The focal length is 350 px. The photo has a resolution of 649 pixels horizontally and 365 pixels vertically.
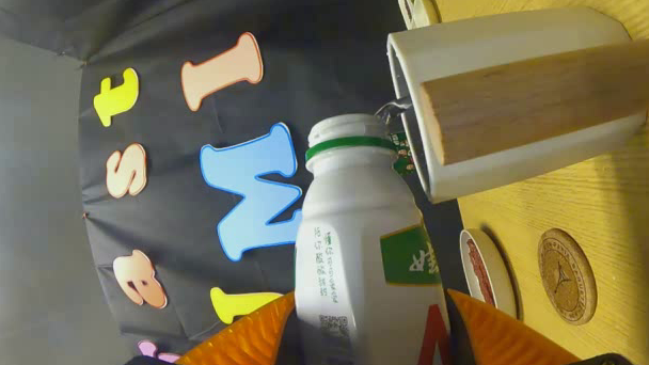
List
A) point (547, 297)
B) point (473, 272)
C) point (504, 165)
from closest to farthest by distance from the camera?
1. point (504, 165)
2. point (547, 297)
3. point (473, 272)

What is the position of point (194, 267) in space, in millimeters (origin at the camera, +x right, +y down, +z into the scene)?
(-372, 275, 919)

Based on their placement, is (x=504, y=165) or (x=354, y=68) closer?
(x=504, y=165)

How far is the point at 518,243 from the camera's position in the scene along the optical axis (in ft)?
0.98

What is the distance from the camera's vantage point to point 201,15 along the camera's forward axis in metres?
0.87

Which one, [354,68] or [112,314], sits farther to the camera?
[112,314]

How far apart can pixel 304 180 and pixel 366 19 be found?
0.48 meters

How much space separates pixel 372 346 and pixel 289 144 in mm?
763

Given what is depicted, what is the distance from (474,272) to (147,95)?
1.04m

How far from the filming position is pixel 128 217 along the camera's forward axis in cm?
99.9

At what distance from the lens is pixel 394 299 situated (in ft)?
0.34

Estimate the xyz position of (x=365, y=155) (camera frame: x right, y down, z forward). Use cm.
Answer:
(1.4, -1.1, 12.3)

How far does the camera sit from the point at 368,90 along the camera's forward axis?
78.0 cm

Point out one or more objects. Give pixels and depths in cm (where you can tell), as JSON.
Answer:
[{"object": "white juice bottle", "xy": [373, 258], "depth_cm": 10.7}, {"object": "round brown coaster", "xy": [568, 276], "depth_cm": 19.4}, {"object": "white cup", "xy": [518, 36], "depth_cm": 9.0}, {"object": "wooden handle", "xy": [554, 97]}]

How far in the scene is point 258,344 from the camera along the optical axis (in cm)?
9.8

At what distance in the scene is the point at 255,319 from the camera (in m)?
0.11

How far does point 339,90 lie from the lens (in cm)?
80.0

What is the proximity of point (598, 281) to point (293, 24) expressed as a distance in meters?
0.91
